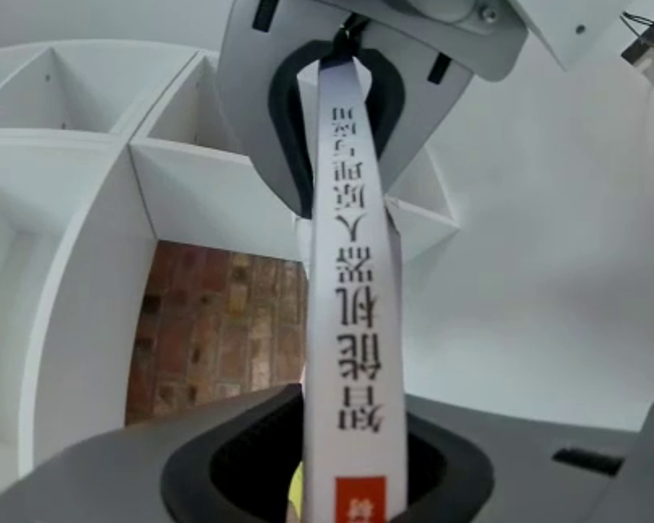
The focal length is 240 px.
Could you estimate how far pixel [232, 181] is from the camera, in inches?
11.2in.
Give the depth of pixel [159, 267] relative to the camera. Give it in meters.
0.432m.
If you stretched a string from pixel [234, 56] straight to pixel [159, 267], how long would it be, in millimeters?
479mm.
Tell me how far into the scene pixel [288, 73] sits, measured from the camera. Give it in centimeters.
7.8cm.
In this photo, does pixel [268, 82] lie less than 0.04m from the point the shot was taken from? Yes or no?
No.
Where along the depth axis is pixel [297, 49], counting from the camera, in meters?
0.070m.
